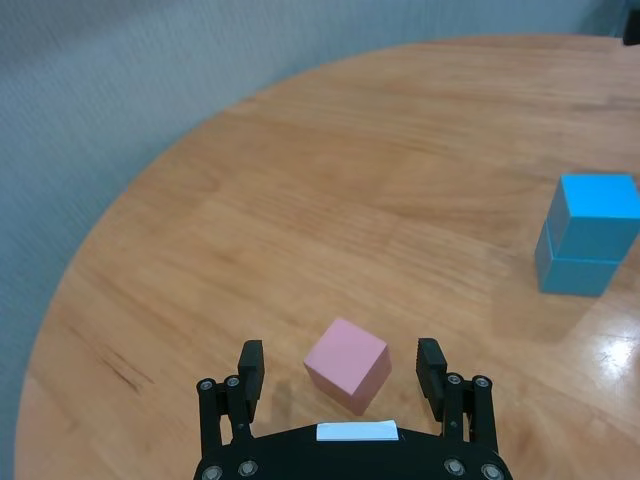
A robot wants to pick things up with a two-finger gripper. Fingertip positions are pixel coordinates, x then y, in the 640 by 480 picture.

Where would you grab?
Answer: [[304, 345], [404, 409]]

